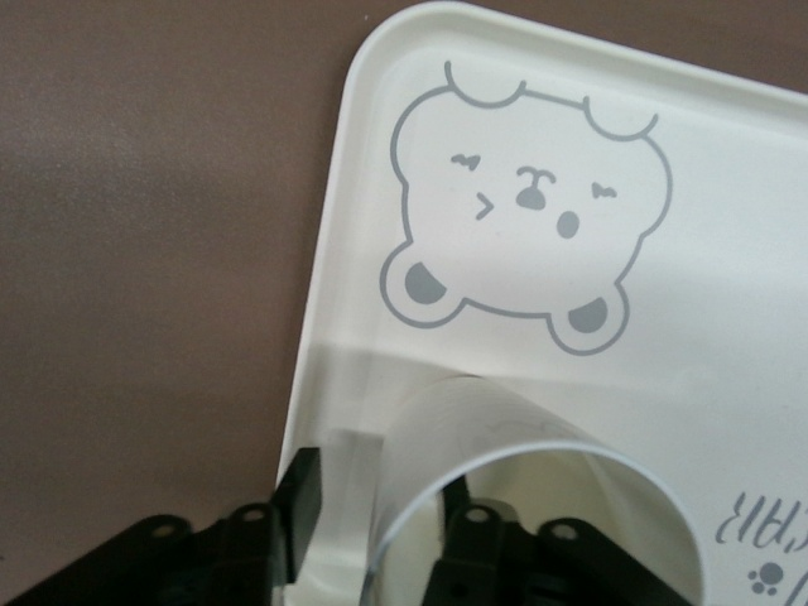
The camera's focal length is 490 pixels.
- sideways move to the tray @ (708, 253): Right by 124 millimeters
- tool tip to the cup @ (530, 429): 65 millimeters
- viewer distance to the tray @ (708, 253): 183 millimeters
